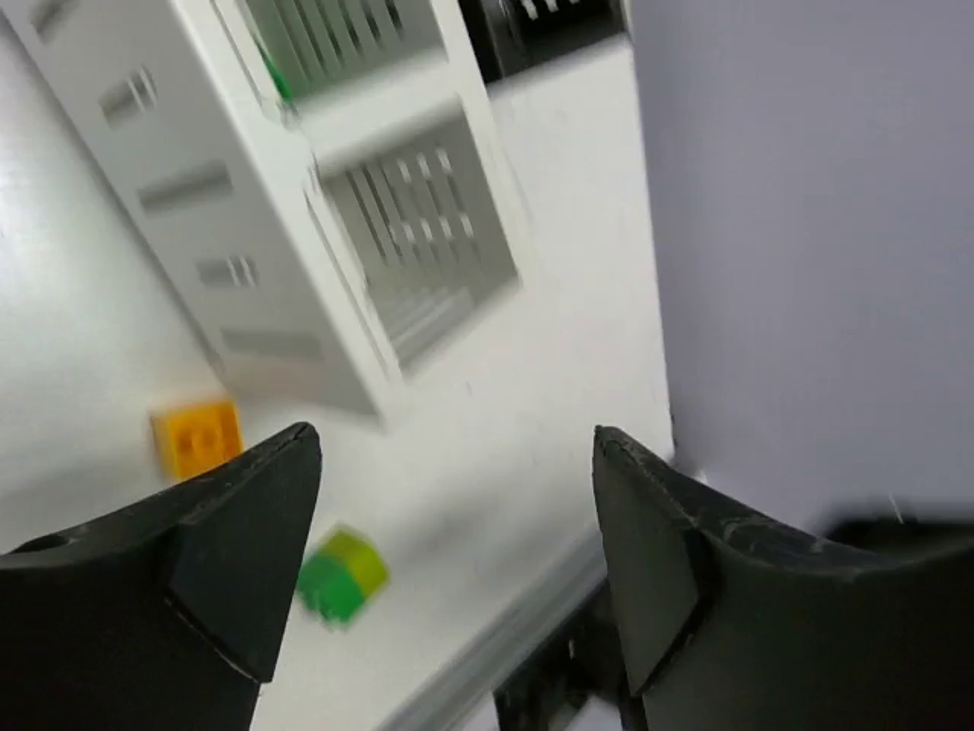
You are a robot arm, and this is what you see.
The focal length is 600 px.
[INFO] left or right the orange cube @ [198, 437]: left
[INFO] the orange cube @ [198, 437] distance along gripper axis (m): 0.065
